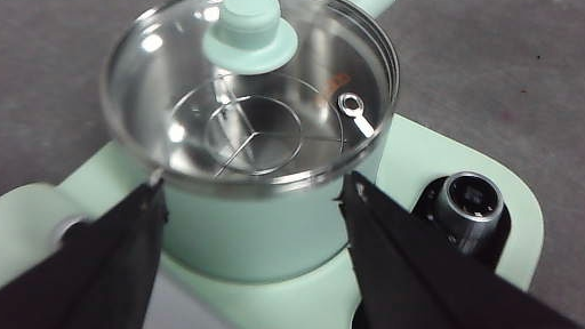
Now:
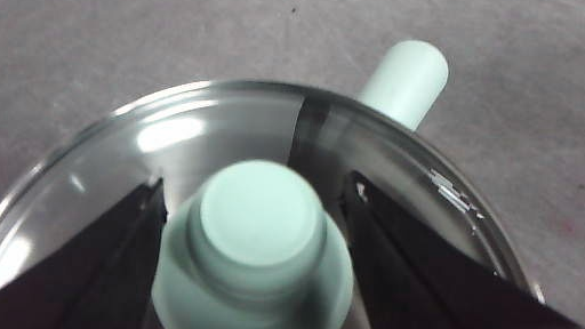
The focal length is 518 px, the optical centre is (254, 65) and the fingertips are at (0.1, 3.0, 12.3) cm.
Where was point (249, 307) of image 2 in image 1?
[242, 47]
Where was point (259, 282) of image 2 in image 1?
[246, 23]
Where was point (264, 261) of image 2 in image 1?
[249, 15]
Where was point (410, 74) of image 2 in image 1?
out of view
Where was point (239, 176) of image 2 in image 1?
out of view
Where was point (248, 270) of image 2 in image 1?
[241, 17]
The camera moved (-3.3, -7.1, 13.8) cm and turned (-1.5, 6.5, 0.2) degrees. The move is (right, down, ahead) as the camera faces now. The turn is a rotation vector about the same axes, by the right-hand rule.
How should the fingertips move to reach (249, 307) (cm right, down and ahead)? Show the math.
In image 1: (242, 47)
Lens distortion: small
Corrected for the turn = (242, 47) rotated by (1.5, -6.5, -0.2) degrees = (183, 33)
Parallax in y = 33 - 307 = -274 px
Pixels from centre = 33 - 65 = -32 px
Depth = (focal length × move down - pixels from centre × move ahead) / parallax = (518 × (-7.1) - (-32) × 13.8) / (-274) = (-3677.8 - (-441.6)) / (-274) = -3236.2 / (-274) = 11.8 cm
Right of the camera = (x - centre x) × depth / focal length = (249 - 254) × 11.8 / 518 = -0.1 cm
Down from the camera = (y - centre y) × depth / focal length = (307 - 65) × 11.8 / 518 = 5.5 cm
Offset = (right, down, depth) - fingertips = (-0.1, 5.5, 11.8) - (0.1, 3.0, 12.3) = (-0.2, 2.5, -0.5) cm
Between the fingers? no
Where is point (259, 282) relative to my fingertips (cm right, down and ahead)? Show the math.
In image 1: (246, 23)
Lens distortion: small
Corrected for the turn = (246, 23) rotated by (1.5, -6.5, -0.2) degrees = (187, 9)
Parallax in y = 9 - 282 = -273 px
Pixels from centre = 9 - 65 = -56 px
Depth = (focal length × move down - pixels from centre × move ahead) / parallax = (518 × (-7.1) - (-56) × 13.8) / (-273) = (-3677.8 - (-772.8)) / (-273) = -2905 / (-273) = 10.6 cm
Right of the camera = (x - centre x) × depth / focal length = (259 - 254) × 10.6 / 518 = 0.1 cm
Down from the camera = (y - centre y) × depth / focal length = (282 - 65) × 10.6 / 518 = 4.4 cm
Offset = (right, down, depth) - fingertips = (0.1, 4.4, 10.6) - (0.1, 3.0, 12.3) = (0.0, 1.4, -1.7) cm
Between the fingers? yes
